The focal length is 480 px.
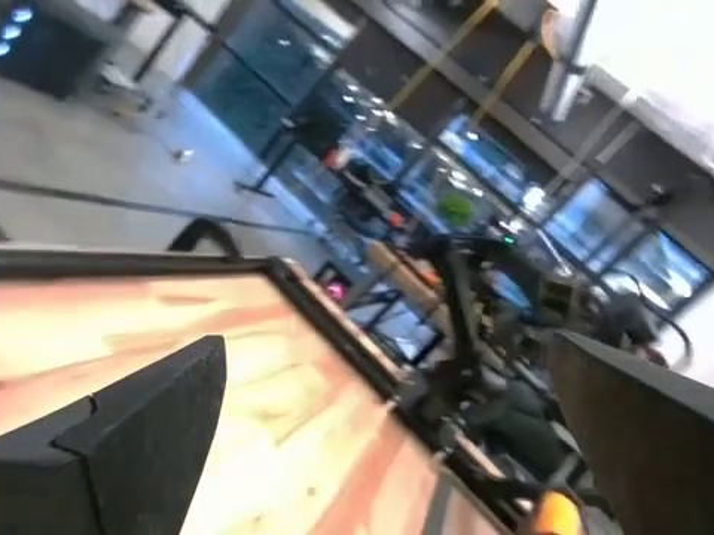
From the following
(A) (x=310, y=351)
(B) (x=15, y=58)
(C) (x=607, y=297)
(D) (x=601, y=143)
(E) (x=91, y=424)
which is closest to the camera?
(E) (x=91, y=424)

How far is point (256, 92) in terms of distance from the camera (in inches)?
201.75

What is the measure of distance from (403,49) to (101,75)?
280.6 cm

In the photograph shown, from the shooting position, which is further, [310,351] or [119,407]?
[310,351]

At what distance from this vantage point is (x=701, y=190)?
450.3 centimetres

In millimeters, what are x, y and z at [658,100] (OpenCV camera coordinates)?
(2568, -1427, 4161)

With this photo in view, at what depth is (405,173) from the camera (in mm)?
4812

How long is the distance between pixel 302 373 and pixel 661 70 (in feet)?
14.412

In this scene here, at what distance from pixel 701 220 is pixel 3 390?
17.852 feet

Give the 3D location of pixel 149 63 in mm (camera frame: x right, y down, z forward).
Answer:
(-2048, -2016, 4689)

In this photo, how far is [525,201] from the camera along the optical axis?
4.742 meters

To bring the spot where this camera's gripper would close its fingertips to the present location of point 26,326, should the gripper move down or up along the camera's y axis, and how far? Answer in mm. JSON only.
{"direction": "down", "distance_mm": 26}

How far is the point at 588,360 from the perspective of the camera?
92 millimetres

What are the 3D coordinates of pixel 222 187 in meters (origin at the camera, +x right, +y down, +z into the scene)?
(-1.259, -0.741, 4.475)

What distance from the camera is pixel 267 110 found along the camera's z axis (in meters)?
5.109

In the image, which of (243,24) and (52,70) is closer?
(52,70)

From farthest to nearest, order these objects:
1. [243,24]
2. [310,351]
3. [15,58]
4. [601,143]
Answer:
[243,24] → [601,143] → [15,58] → [310,351]

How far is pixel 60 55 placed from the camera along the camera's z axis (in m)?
3.121

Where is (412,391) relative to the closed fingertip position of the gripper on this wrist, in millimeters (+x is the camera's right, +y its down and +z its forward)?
(86, 188, 700)

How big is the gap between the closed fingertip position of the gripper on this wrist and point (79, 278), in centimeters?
45.4

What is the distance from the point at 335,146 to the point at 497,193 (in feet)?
5.535

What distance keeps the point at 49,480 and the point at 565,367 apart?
3.60 inches

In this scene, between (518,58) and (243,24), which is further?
(243,24)

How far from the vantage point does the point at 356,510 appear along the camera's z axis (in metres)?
0.495

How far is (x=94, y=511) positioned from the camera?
0.060 metres

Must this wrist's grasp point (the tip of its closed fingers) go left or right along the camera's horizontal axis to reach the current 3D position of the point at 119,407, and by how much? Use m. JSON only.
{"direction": "left", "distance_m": 0.042}

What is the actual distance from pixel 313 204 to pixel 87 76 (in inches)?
92.03
